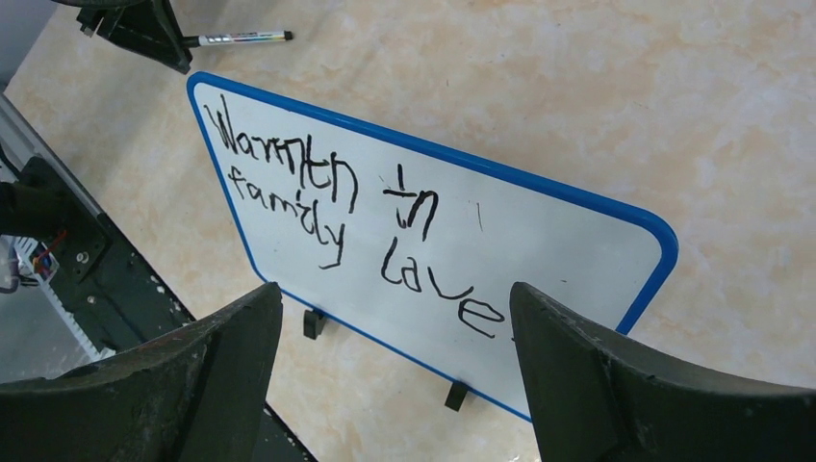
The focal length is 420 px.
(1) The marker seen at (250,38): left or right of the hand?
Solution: Should be left.
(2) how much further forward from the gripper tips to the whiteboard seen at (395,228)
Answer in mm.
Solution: I'd say 86 millimetres.
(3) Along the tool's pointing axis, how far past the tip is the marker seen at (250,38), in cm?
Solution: Something like 38.3 centimetres.
